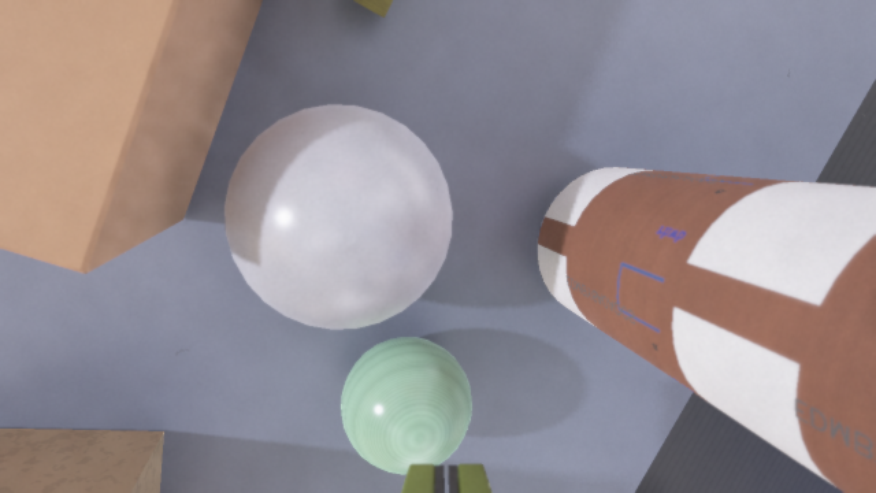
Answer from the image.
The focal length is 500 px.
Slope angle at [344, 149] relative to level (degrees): 37
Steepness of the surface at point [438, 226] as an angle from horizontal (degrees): 50
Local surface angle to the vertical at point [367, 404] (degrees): 39
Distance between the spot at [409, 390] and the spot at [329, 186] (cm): 6.3
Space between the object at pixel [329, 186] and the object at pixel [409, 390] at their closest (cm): 1.4
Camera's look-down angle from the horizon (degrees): 73
